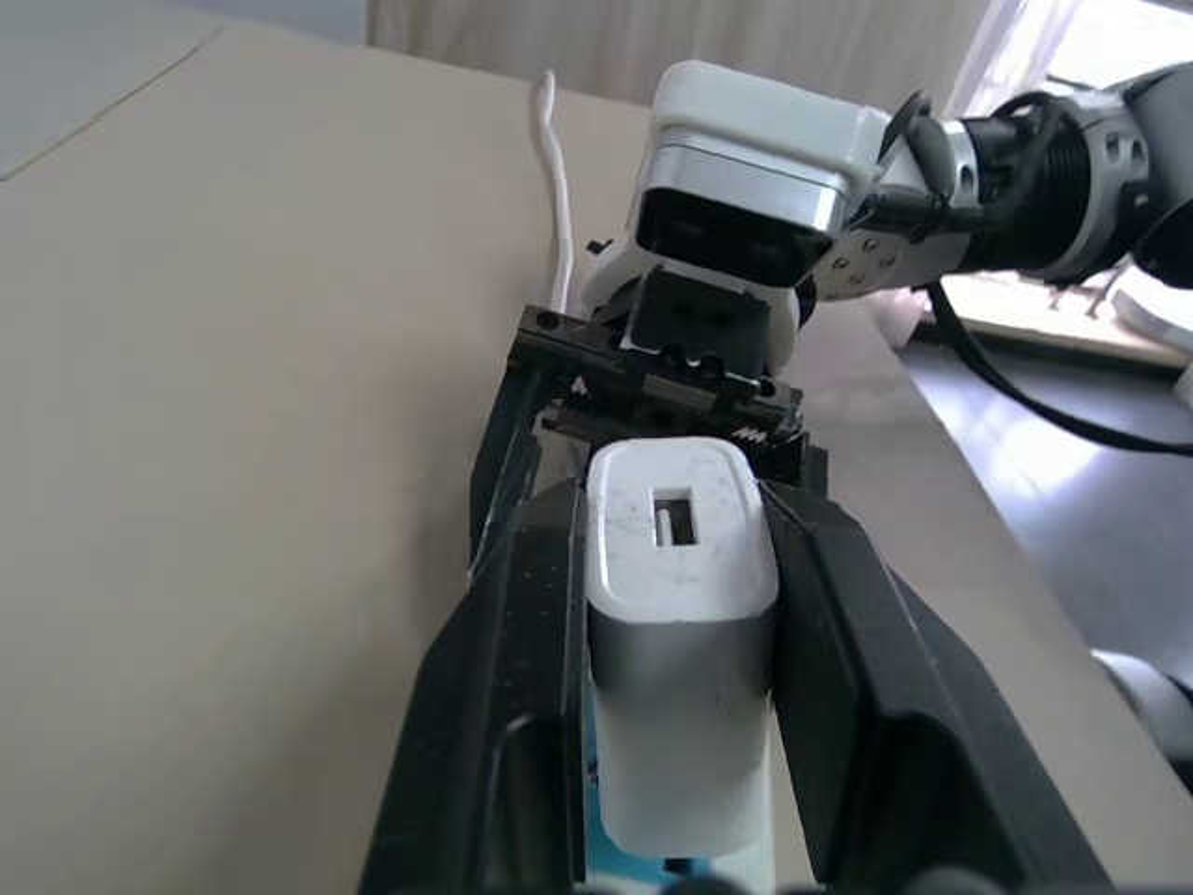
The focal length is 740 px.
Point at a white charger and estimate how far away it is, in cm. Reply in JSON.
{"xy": [683, 651], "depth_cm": 8.0}
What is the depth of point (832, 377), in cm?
33.5
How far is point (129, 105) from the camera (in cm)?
39.9
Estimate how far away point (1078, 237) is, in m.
0.271
